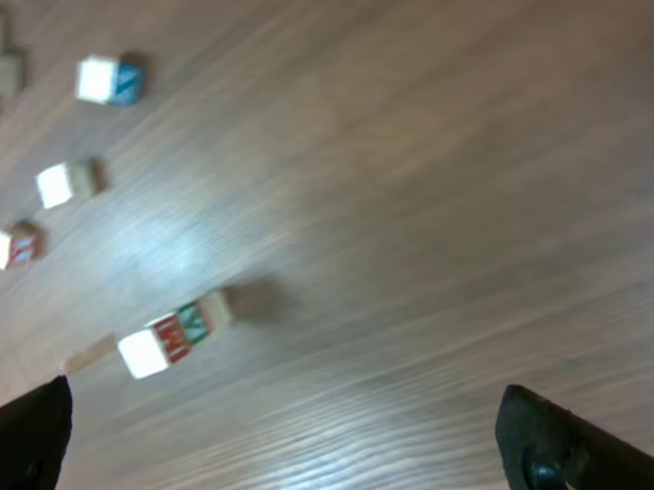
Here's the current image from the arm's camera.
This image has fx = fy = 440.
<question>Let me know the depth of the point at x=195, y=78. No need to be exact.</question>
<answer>34 cm.</answer>
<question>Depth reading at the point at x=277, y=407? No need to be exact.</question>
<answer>37 cm.</answer>
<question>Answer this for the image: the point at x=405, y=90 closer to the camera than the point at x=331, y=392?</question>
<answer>Yes.</answer>
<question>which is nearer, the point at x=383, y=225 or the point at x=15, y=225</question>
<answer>The point at x=383, y=225.</answer>
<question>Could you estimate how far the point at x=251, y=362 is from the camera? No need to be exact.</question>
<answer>37 cm.</answer>
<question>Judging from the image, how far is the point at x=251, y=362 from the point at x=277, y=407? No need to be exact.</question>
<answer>4 cm.</answer>
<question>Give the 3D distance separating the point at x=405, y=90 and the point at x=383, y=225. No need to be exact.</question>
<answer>9 cm.</answer>
